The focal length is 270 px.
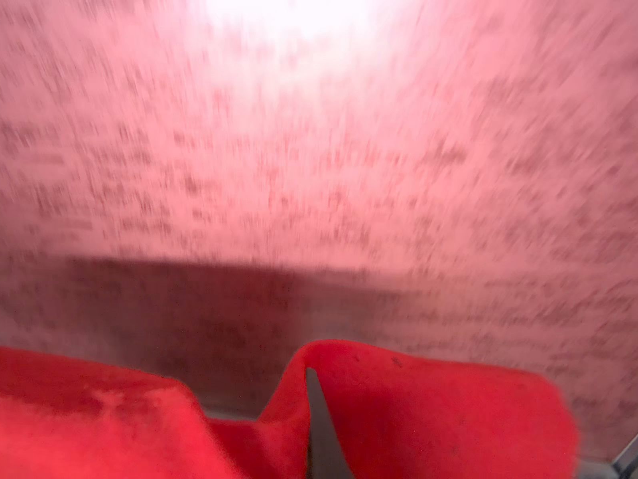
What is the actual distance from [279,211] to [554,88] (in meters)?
0.281

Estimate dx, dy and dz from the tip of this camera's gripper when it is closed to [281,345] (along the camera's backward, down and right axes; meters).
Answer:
(-0.335, 0.110, -0.052)

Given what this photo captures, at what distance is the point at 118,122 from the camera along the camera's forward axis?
0.937ft

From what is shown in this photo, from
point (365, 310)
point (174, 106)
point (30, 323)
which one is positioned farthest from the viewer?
point (30, 323)

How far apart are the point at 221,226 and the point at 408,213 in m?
0.229

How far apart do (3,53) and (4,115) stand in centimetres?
7.0

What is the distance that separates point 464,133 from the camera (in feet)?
0.898

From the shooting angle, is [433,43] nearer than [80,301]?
Yes

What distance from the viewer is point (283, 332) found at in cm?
41.6

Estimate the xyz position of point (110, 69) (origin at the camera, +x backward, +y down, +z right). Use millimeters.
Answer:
(-261, -168, -220)

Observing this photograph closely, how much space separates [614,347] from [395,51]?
17.61 inches

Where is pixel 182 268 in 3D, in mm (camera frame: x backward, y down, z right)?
(-374, 40, -199)

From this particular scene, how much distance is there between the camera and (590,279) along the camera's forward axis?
34.1cm

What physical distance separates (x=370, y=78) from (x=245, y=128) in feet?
0.436

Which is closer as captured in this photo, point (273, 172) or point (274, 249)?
point (273, 172)

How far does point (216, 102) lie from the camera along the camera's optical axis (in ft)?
0.884

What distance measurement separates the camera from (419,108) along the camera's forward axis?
265 millimetres

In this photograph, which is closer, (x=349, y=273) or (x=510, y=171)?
(x=510, y=171)

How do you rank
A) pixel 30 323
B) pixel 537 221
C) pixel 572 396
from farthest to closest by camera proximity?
pixel 30 323, pixel 572 396, pixel 537 221

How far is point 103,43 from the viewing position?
25.1 centimetres

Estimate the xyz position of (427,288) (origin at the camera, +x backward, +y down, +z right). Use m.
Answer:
(-0.359, 0.059, 0.137)

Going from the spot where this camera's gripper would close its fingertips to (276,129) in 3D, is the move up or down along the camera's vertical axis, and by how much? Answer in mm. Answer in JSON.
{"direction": "up", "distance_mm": 157}

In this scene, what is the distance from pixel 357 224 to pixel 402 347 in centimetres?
20.3

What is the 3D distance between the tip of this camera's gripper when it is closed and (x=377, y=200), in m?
0.244

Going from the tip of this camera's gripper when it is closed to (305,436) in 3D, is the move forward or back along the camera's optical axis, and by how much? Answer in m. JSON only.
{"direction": "back", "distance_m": 0.026}

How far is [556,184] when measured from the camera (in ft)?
0.962

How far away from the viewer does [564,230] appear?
315 millimetres
